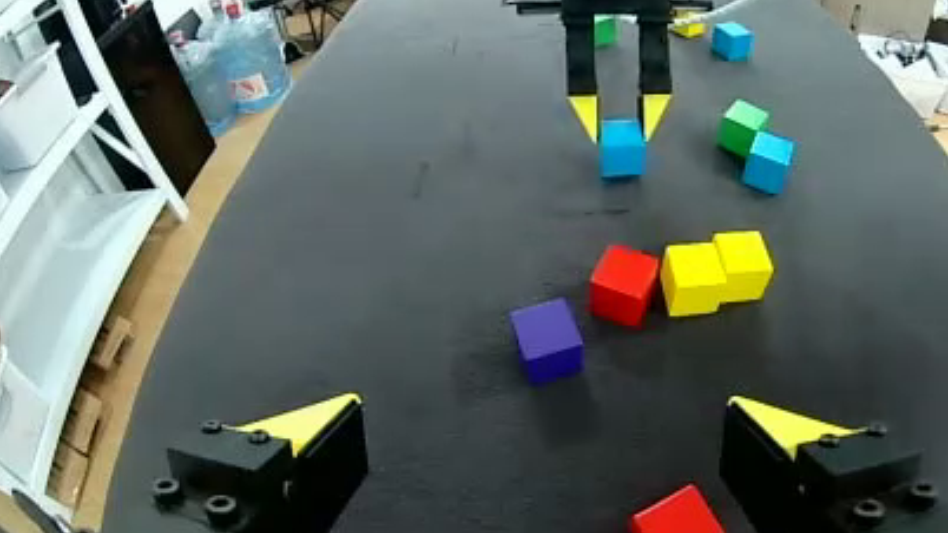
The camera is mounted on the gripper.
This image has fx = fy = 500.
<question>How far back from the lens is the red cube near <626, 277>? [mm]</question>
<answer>268 millimetres.</answer>
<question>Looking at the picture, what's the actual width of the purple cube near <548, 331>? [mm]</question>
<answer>31 millimetres.</answer>
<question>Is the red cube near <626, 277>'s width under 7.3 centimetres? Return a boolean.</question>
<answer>True</answer>
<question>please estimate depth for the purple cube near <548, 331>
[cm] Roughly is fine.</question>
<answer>25 centimetres.</answer>
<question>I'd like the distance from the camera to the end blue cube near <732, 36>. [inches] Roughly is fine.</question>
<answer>18 inches.</answer>
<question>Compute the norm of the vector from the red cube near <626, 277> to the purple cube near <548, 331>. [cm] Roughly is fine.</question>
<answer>5 centimetres.</answer>
